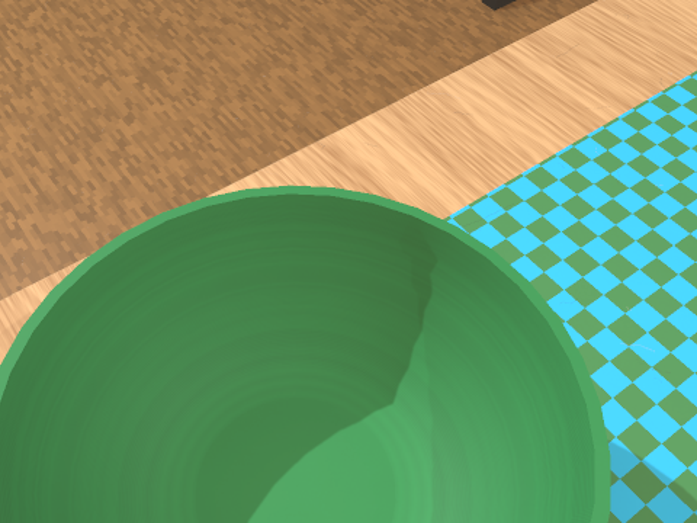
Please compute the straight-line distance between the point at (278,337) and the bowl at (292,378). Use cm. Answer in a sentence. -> My estimate is 1.2 cm.
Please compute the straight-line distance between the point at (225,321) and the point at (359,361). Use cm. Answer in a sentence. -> My estimate is 3.8 cm.
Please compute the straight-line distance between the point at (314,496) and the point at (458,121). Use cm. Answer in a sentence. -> My estimate is 15.2 cm.
